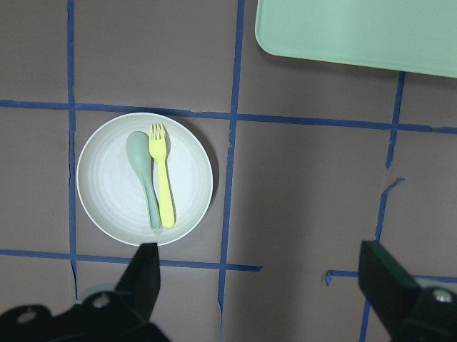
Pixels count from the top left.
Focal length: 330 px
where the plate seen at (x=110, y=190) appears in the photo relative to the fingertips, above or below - Above
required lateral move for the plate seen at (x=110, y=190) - Left
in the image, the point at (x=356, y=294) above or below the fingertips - Below
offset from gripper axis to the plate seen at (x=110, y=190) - Left by 20.9 cm, down by 6.5 cm
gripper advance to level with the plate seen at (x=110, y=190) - 34.0 cm
